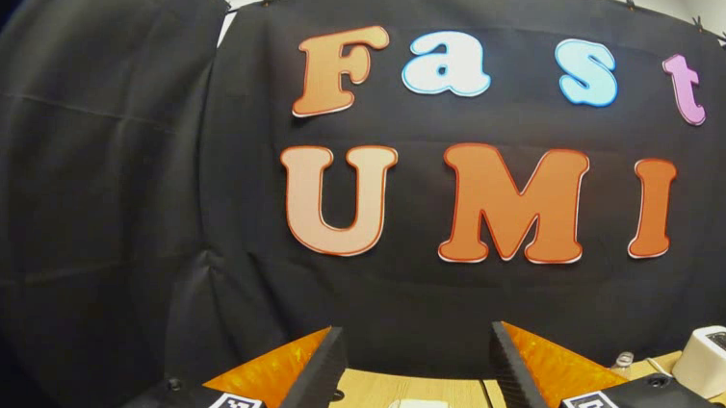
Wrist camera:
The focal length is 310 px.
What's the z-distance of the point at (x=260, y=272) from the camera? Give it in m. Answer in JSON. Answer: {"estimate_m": 0.866}
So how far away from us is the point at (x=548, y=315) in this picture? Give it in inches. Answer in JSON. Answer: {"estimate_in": 24.7}
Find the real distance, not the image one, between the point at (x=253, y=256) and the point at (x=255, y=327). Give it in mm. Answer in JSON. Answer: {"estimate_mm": 260}
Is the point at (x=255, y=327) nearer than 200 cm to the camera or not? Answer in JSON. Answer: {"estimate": true}
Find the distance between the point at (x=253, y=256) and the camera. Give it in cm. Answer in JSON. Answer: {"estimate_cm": 87.0}
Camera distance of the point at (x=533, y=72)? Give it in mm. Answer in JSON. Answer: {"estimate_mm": 652}
